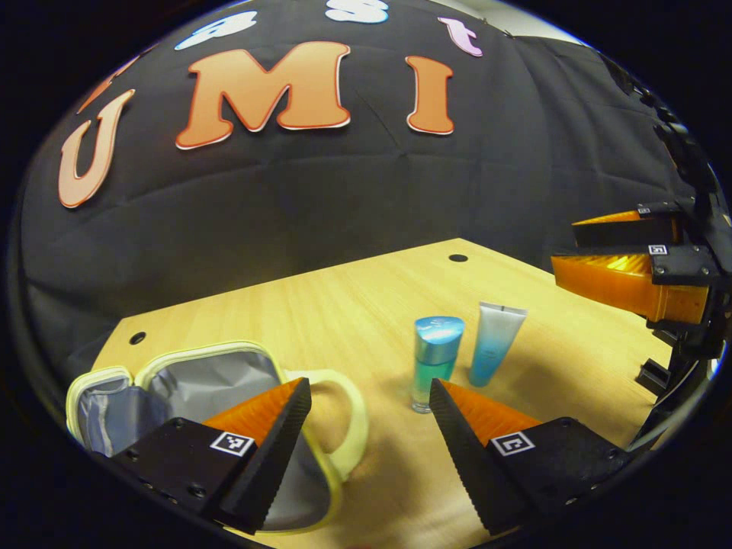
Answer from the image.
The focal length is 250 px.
> The blue cap at (436, 359) and the light wooden desk at (341, 306): which one is nearer to the camera?
(A) the blue cap
(B) the light wooden desk
(A)
> Taking 10 cm as the threshold, is the translucent blue squeeze tube at (496, 344) beyond it from the camera?
(A) Yes
(B) No
(A)
> what depth is the surface at (365, 155) at
(A) 53.0 cm
(B) 24.4 cm
(C) 115.1 cm
(A)
> Give an estimate of the distance between the translucent blue squeeze tube at (496, 344) and the blue cap at (436, 359).
(A) 3.0 cm
(B) 9.5 cm
(C) 5.3 cm
(B)
> What's the camera's distance to the surface at (287, 117)?
(A) 41.1 cm
(B) 81.4 cm
(C) 20.8 cm
(A)
> Depth estimate for the surface at (471, 115), please.
(A) 33.4 cm
(B) 53.5 cm
(B)
